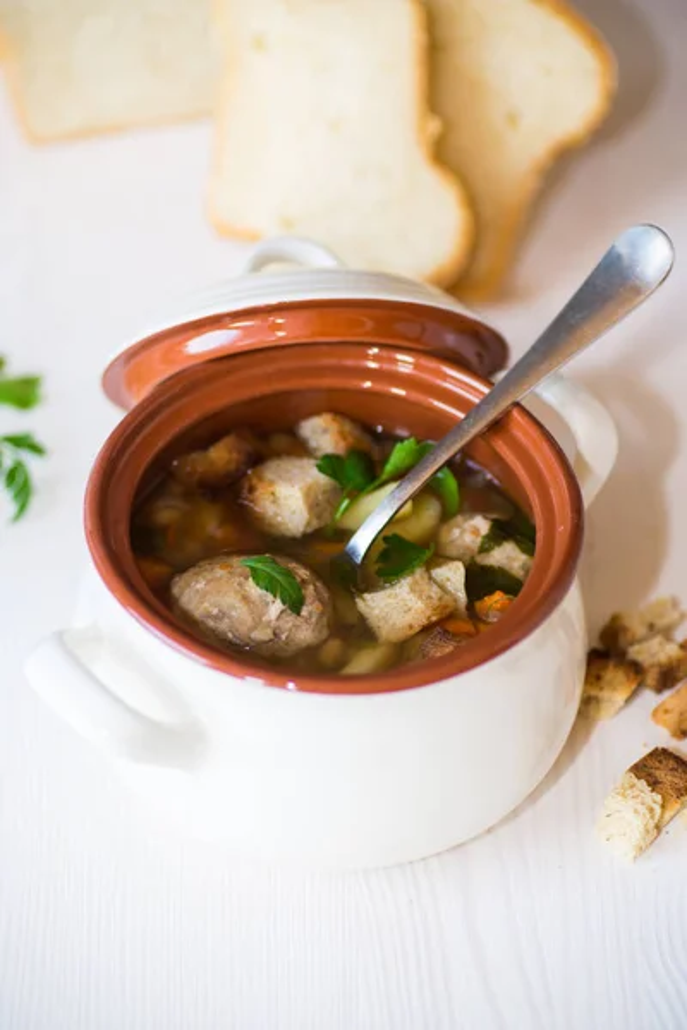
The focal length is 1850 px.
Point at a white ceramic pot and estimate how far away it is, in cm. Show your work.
Location: (316, 735)
Edges: (311, 246), (327, 864)
Apparent span = sqrt((327 - 311)^2 + (864 - 246)^2) = 618 px
Physical span: about 15.4 cm
Depth = focal length * physical span / apparent span = 1850 * 15.4 / 618 = 46.1 cm
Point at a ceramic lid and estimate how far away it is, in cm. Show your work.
Location: (299, 320)
Edges: (114, 357), (498, 333)
Apparent span = sqrt((498 - 114)^2 + (357 - 333)^2) = 385 px
Physical span: about 10.6 cm
Depth = focal length * physical span / apparent span = 1850 * 10.6 / 385 = 50.9 cm
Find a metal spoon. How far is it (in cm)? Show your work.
Location: (541, 359)
Edges: (342, 555), (665, 236)
Apparent span = sqrt((665 - 342)^2 + (555 - 236)^2) = 454 px
Physical span: about 12.1 cm
Depth = focal length * physical span / apparent span = 1850 * 12.1 / 454 = 49.3 cm
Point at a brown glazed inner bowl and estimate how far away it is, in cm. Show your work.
Location: (361, 399)
Edges: (97, 460), (581, 502)
Apparent span = sqrt((581 - 97)^2 + (502 - 460)^2) = 486 px
Physical span: about 13.4 cm
Depth = focal length * physical span / apparent span = 1850 * 13.4 / 486 = 51.0 cm
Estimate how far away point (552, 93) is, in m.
0.669
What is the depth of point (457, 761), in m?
0.459
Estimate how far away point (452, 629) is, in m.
0.484
